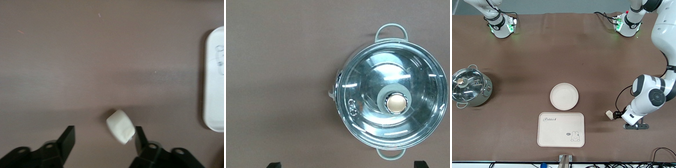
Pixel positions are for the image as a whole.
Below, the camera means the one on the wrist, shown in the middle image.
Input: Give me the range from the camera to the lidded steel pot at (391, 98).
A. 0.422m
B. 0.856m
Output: A
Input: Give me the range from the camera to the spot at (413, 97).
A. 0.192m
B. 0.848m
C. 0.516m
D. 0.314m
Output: C
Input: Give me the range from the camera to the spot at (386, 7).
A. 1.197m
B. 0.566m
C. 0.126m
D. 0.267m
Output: B
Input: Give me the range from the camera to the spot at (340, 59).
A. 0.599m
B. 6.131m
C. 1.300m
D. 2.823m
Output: A
